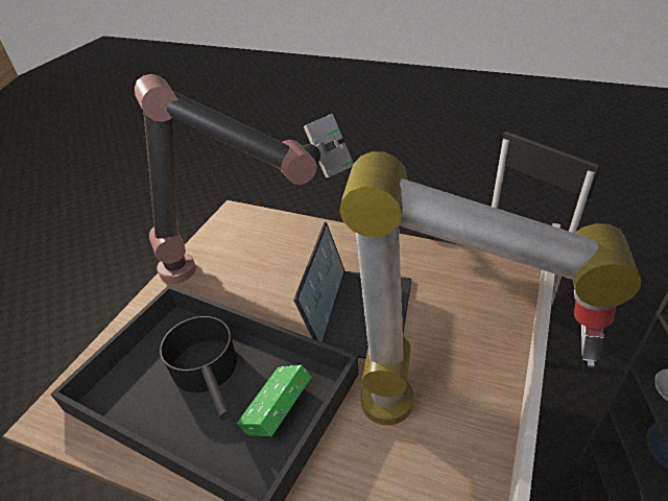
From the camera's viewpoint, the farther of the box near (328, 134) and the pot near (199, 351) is the box.
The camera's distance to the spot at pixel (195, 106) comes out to 4.1ft.
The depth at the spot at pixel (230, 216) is 5.9ft.
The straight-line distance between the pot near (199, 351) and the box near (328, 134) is 2.5ft.
